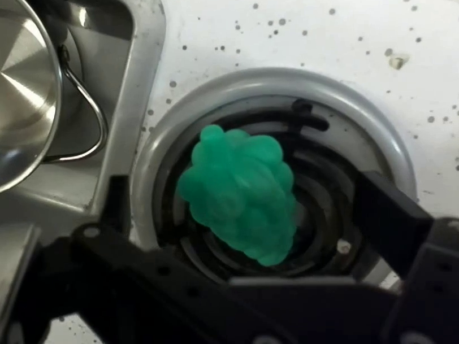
The green toy is roughly 0.045 metres across.
Of the stove at column 288, row 104 and the green toy, the camera is farther from the stove.
